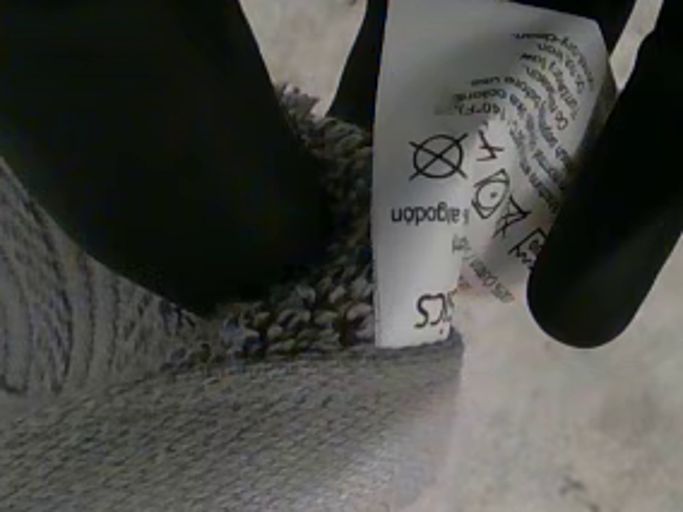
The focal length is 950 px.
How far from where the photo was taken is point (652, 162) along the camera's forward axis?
0.12 m

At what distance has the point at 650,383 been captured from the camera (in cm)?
52.1

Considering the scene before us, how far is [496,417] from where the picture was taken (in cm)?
54.6

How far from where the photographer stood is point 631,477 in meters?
0.52

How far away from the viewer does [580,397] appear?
53.2 cm

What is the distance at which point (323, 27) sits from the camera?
0.57 meters

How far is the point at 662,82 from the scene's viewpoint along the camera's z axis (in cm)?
12.0

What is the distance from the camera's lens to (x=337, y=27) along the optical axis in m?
0.57

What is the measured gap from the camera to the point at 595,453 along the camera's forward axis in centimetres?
52.9
